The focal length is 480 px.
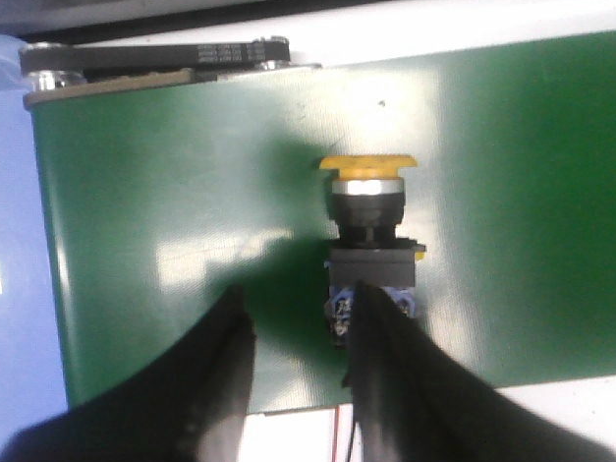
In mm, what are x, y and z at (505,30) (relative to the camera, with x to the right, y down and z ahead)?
(97, -98, 235)

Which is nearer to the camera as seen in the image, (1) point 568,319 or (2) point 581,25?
(1) point 568,319

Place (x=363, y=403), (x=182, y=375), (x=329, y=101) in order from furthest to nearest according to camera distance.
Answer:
(x=329, y=101)
(x=363, y=403)
(x=182, y=375)

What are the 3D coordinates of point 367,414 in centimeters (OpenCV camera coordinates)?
(1.3, 4.0, 10.8)

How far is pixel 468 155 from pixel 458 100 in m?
0.024

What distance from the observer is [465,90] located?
0.207 meters

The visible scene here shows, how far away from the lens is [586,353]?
0.693 feet

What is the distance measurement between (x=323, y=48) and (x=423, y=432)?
0.678 ft

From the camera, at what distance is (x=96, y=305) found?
216 millimetres

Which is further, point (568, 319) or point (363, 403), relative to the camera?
point (568, 319)

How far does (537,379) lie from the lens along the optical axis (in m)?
0.213

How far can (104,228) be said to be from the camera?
21.4 centimetres

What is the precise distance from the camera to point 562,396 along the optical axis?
10.02 inches

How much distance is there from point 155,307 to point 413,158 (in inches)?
5.11

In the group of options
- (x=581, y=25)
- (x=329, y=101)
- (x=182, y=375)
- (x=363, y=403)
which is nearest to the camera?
(x=182, y=375)

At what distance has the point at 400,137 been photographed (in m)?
0.208

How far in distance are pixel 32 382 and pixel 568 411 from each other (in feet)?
0.951

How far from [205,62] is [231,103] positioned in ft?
0.081

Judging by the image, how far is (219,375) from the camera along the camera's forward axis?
89 millimetres

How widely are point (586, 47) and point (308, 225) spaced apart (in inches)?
5.53

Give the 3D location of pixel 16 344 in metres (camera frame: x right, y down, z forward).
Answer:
(-0.162, 0.063, 0.273)

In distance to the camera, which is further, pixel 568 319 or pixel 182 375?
pixel 568 319

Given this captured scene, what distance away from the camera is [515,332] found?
212 mm
